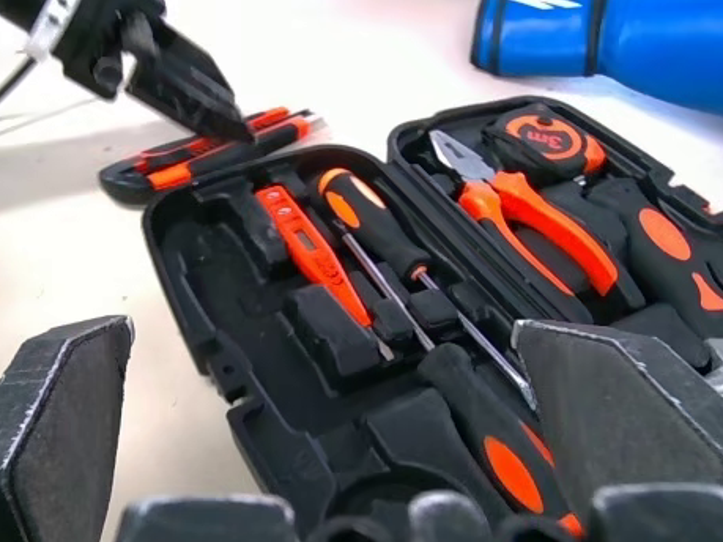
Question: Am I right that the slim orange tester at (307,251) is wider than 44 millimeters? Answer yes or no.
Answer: no

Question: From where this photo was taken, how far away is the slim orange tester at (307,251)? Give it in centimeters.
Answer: 30.0 centimeters

